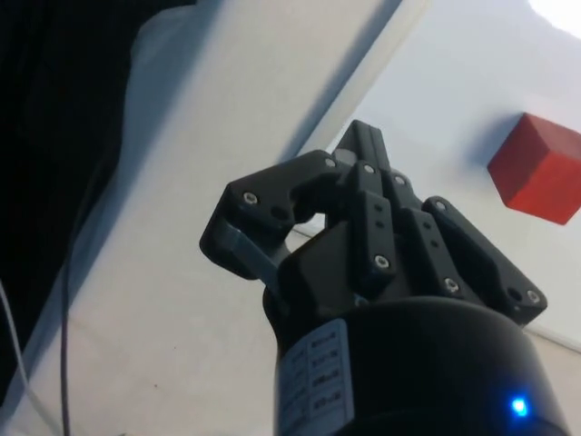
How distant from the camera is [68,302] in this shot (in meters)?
0.523

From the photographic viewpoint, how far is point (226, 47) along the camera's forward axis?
0.364 m

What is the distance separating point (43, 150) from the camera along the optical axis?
1029 mm

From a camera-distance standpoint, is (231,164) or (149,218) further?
(149,218)

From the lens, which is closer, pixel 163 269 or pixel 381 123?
pixel 381 123

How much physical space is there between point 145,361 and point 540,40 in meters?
0.464

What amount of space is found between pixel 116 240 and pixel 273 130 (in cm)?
17.2

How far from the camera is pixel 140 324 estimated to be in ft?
1.778

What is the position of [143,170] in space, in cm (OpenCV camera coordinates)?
(-11.4, -4.4, 42.6)

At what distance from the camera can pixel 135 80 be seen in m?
0.414

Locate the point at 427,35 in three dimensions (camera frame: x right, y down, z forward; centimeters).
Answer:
(8.6, -12.2, 35.3)

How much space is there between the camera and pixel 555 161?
351mm

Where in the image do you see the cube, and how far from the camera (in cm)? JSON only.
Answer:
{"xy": [540, 169], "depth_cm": 35.5}

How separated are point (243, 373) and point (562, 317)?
0.322m

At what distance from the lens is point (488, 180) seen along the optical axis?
42.4cm

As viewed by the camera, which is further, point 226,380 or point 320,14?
point 226,380

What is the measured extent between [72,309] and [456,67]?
39.8cm

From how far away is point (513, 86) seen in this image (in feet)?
1.226
